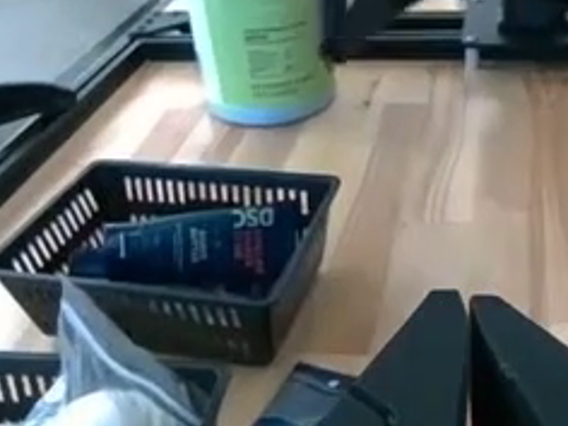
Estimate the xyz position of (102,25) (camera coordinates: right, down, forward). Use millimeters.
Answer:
(-810, -856, 3680)

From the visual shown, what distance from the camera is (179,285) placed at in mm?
418

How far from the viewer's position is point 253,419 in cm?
36.1

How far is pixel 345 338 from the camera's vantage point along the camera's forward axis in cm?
39.9

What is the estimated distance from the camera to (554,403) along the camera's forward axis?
69mm

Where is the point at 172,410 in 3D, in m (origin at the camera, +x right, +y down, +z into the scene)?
(-0.040, 0.073, 0.298)

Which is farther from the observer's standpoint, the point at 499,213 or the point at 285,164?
the point at 285,164

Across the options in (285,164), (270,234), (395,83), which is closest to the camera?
(270,234)

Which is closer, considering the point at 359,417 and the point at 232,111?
the point at 359,417

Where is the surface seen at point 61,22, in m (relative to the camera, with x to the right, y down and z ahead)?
(-1.006, -0.877, 3.743)

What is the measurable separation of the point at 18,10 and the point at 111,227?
12.771ft

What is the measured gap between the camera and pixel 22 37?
3646 mm

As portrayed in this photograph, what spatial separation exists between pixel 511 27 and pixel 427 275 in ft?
1.07

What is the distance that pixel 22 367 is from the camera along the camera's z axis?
0.34m

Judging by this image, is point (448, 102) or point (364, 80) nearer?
point (448, 102)

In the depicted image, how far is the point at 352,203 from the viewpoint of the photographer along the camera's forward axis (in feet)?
1.66

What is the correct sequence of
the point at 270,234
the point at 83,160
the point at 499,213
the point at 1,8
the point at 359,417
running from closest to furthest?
1. the point at 359,417
2. the point at 270,234
3. the point at 499,213
4. the point at 83,160
5. the point at 1,8

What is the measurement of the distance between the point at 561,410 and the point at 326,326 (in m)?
0.34

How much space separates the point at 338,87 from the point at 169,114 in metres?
0.14

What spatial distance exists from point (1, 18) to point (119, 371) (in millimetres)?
3971

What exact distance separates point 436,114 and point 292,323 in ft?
0.83

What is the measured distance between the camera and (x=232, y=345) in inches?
15.01

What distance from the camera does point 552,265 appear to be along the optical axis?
421mm
